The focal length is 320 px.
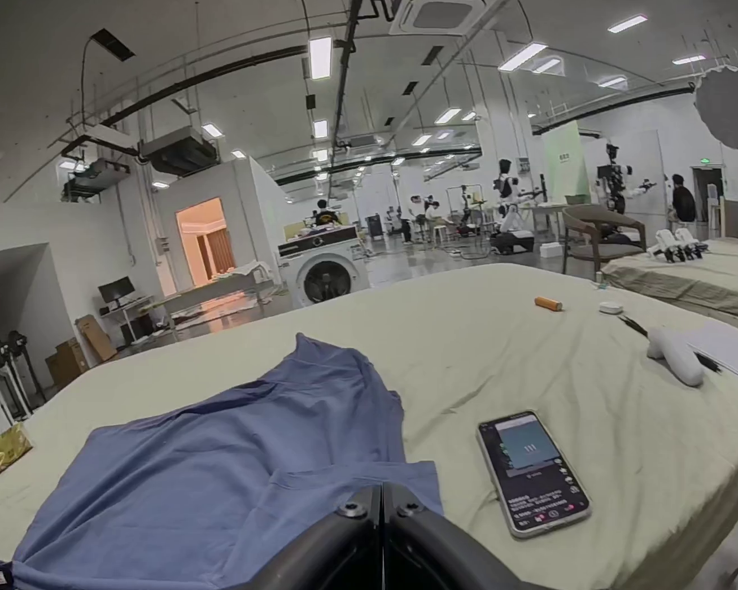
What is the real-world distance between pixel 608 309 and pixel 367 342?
1.711ft

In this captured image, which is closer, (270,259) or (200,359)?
(200,359)

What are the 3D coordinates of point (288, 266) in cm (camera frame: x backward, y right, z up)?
(-226.2, -57.1, 21.5)

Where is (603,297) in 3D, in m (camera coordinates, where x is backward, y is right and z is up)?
(-0.639, 0.561, 0.016)

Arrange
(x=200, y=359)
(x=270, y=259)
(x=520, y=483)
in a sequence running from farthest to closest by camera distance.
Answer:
1. (x=270, y=259)
2. (x=200, y=359)
3. (x=520, y=483)

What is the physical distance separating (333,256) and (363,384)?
73.96 inches

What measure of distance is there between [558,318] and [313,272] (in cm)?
194.8

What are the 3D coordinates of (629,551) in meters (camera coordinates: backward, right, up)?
(-0.125, 0.191, -0.177)

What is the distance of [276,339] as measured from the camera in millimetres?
857

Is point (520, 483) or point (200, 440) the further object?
point (200, 440)

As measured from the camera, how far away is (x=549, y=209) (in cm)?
460.7

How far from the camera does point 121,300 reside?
512.6 centimetres

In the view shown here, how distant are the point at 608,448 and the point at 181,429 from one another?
60.7 cm

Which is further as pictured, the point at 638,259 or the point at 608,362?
the point at 638,259

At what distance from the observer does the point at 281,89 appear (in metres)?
7.645

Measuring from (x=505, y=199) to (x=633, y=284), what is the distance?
3911 millimetres

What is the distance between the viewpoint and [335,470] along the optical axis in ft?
0.963

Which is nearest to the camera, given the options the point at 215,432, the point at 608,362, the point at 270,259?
the point at 608,362

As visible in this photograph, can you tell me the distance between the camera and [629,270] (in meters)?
1.267

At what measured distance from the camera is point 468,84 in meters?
6.509

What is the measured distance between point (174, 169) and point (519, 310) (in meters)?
7.078

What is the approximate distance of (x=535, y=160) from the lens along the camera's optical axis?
21.129 feet

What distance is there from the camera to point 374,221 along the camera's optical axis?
831.3cm
